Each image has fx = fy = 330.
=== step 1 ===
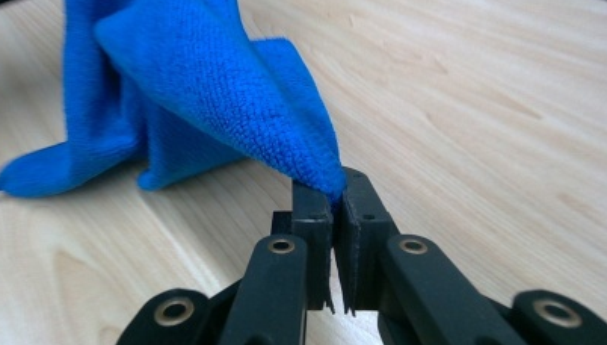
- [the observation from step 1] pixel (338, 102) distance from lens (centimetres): 24.3
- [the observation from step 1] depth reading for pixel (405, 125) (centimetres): 22.7
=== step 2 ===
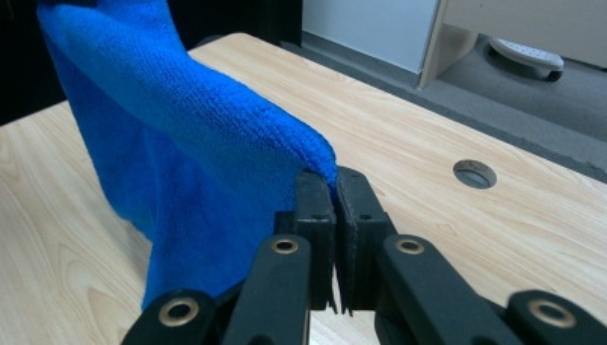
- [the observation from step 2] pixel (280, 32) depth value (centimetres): 164.7
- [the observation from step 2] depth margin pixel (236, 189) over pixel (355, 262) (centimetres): 8.4
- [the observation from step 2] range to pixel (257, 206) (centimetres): 15.6
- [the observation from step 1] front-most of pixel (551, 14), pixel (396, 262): pixel (396, 262)
